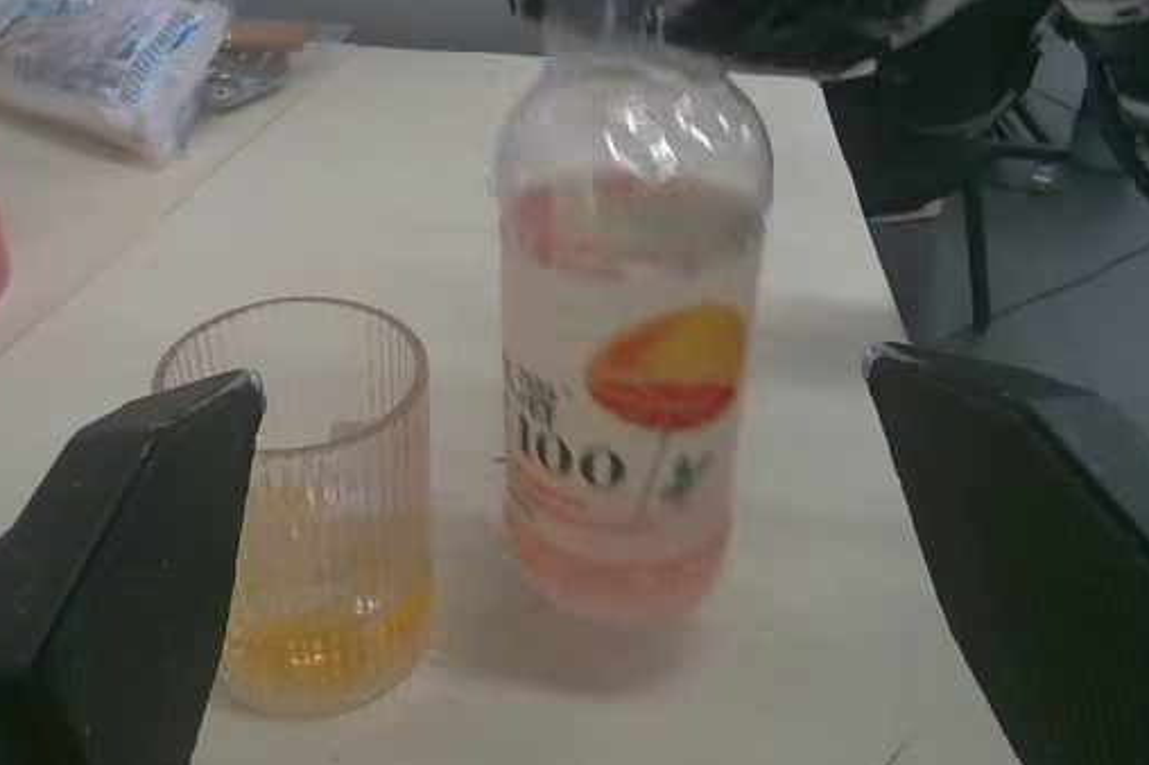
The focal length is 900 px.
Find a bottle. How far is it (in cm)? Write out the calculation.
Pixel: (632, 175)
Edges: (498, 195), (770, 195)
Span in the image = 770 - 498 = 272 px
True span ≈ 5.9 cm
Distance = focal length × true span / span in the image = 900 × 5.9 / 272 = 19.5 cm
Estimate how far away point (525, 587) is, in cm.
28.1
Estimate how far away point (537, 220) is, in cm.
19.1
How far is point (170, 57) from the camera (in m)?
0.560
